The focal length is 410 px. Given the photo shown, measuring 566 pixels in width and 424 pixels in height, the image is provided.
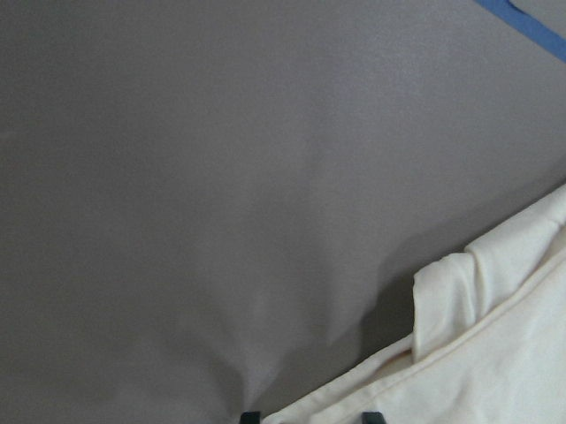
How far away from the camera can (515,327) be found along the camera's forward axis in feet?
0.610

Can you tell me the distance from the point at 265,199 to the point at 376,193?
4.7cm

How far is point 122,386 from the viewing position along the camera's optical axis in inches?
5.96

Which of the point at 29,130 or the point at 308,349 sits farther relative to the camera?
the point at 308,349

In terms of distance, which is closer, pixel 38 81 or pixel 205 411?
pixel 38 81

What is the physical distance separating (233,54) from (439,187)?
0.332ft

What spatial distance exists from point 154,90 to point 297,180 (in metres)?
0.062

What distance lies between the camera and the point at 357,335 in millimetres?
173

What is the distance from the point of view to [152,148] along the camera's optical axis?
0.490 ft

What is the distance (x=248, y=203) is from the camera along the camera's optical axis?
0.156 meters

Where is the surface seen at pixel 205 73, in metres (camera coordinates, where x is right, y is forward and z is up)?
(-0.029, 0.151, 0.052)

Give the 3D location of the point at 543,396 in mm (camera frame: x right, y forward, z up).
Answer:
(125, 197, -88)

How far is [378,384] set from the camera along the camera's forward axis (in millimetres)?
171

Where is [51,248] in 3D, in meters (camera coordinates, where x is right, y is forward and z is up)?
(-0.081, 0.143, -0.012)

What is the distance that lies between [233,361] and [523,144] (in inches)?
6.27

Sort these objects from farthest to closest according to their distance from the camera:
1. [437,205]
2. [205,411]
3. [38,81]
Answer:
1. [437,205]
2. [205,411]
3. [38,81]

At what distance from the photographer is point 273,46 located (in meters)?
0.156

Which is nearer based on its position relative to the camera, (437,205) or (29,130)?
(29,130)

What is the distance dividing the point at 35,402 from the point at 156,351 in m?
0.043

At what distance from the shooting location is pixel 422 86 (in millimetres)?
172

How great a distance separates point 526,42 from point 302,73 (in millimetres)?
110

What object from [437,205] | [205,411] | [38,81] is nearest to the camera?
[38,81]

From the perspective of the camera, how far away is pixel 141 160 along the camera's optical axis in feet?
0.488
